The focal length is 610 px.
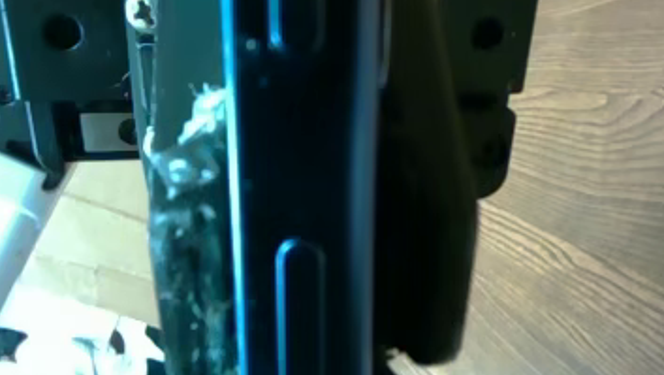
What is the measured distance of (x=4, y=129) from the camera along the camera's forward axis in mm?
185

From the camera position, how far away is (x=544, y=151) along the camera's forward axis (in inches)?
21.72

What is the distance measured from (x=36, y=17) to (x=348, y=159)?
95 millimetres

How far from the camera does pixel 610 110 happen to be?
48.5cm

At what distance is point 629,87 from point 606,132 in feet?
0.126

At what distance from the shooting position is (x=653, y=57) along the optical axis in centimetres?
45.7

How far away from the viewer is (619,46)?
0.496 metres

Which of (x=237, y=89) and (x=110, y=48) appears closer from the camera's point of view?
(x=237, y=89)

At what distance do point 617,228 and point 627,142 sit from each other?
0.068 metres

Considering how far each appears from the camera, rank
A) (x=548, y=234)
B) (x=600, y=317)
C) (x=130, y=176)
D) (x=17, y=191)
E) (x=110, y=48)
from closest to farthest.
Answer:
(x=110, y=48)
(x=17, y=191)
(x=600, y=317)
(x=548, y=234)
(x=130, y=176)

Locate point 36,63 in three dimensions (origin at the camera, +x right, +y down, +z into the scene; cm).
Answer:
(-5.9, -2.5, 12.0)

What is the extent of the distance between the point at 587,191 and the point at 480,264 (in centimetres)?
14.9

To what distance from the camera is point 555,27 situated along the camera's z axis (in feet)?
1.961

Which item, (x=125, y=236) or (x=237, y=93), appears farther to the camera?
(x=125, y=236)

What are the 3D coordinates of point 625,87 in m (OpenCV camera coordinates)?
(0.230, -0.079, 0.476)

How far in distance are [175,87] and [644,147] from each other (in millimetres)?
445

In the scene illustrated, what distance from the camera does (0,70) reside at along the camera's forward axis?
172 millimetres

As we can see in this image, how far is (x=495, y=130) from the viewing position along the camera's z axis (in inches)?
5.72

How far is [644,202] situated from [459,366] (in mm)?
239

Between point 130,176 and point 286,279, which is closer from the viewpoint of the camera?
point 286,279

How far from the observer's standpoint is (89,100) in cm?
12.1

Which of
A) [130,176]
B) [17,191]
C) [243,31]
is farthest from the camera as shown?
[130,176]

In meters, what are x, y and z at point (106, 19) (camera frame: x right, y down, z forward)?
(-0.045, -0.033, 0.119)
